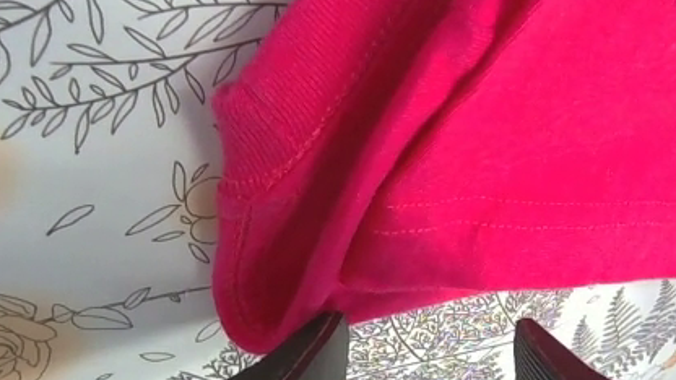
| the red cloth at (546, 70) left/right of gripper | right |
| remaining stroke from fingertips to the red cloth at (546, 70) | 1 inch |
